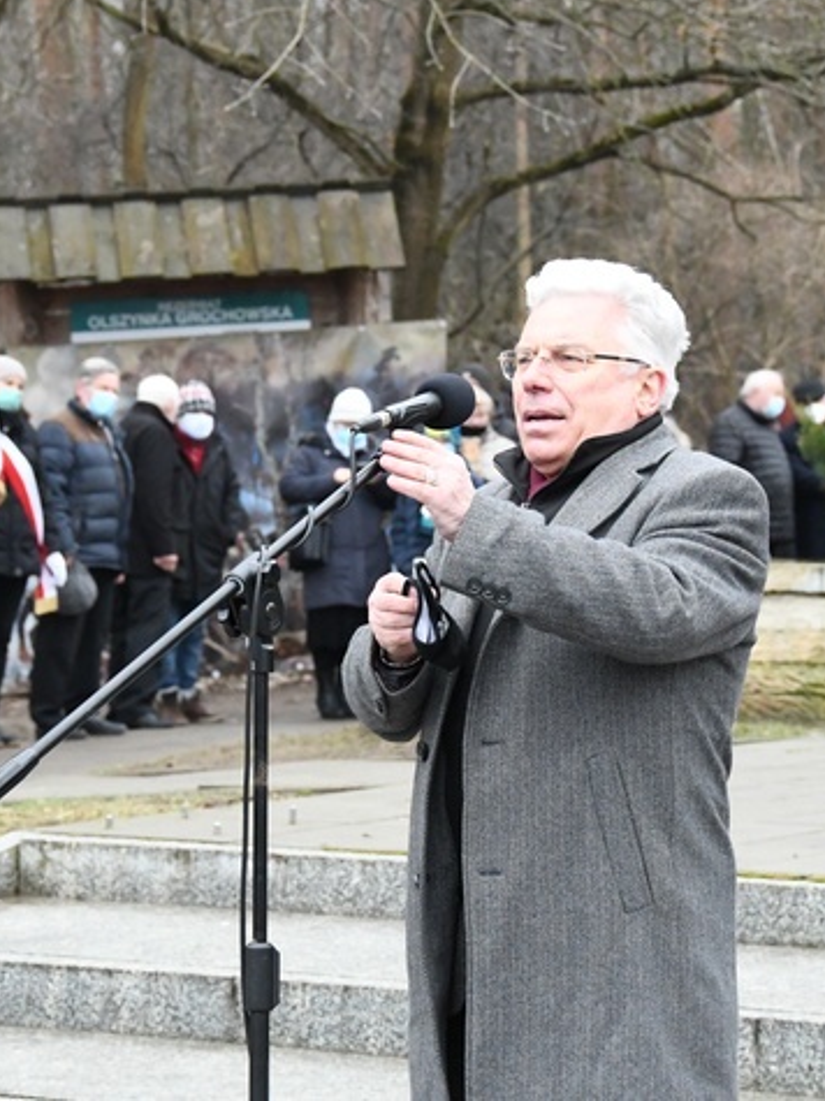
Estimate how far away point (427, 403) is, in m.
4.379
